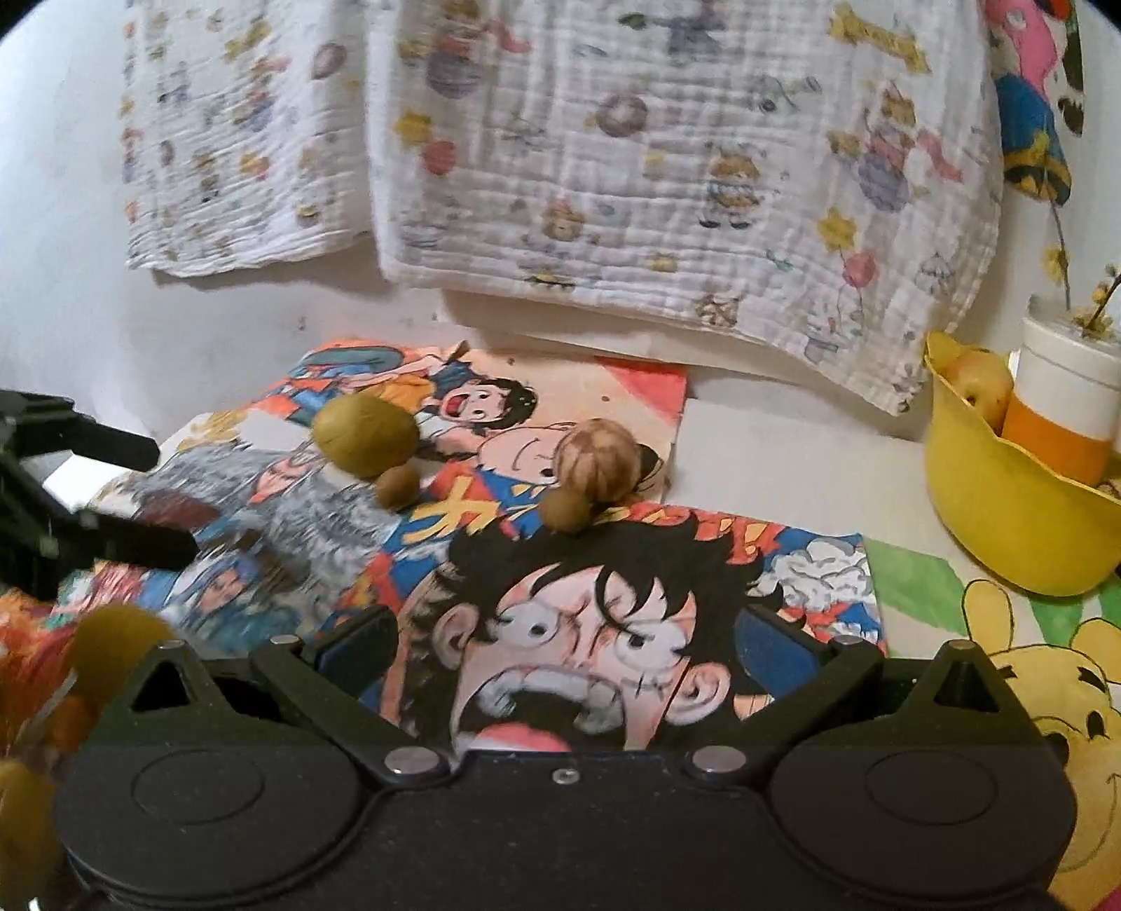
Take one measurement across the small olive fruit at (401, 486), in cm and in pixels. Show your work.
Real span ≈ 2.8 cm
Edge pixels: (375, 494), (420, 481)
Span in pixels = sqrt((420 - 375)^2 + (494 - 481)^2) = 47 px
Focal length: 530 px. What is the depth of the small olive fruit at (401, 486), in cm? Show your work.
Distance from the camera = focal length * real span / span in pixels = 530 * 2.8 / 47 = 31.6 cm
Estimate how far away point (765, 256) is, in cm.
31.6
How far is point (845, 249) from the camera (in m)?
0.291
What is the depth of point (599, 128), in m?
0.301
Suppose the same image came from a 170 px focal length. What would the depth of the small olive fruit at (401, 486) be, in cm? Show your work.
Distance from the camera = focal length * real span / span in pixels = 170 * 2.8 / 47 = 10.1 cm
